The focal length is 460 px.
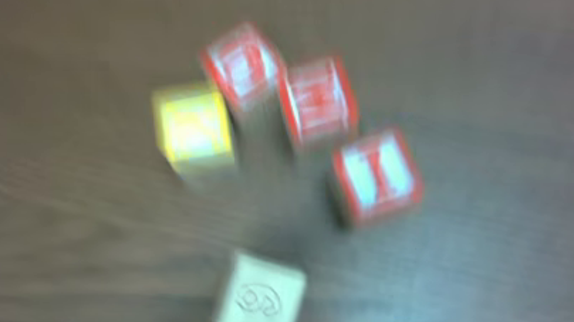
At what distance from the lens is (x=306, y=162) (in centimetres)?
23.4

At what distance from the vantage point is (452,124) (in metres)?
0.238

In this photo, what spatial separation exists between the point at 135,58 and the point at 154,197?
0.280ft

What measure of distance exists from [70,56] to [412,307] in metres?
0.230

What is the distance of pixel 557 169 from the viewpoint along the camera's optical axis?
228 mm

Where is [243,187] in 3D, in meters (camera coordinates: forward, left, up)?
(0.231, 0.022, -0.014)

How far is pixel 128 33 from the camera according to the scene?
266 mm

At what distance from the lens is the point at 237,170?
23.4 centimetres

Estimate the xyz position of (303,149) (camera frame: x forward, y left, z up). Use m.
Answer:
(0.236, -0.008, 0.006)

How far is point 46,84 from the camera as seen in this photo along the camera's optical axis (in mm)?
257

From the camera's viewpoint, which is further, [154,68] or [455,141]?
[154,68]

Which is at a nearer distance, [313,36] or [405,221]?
[405,221]

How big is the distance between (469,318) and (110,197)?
180mm

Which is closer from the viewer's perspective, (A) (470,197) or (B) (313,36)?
(A) (470,197)

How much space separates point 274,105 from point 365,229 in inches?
3.10

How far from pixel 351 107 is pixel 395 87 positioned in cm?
4.5

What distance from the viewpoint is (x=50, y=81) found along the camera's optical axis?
0.845 feet

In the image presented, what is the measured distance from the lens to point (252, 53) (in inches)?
8.92

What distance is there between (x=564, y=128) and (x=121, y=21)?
9.49 inches

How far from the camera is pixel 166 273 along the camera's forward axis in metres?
0.218

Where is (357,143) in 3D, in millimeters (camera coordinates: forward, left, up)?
(236, -34, 8)
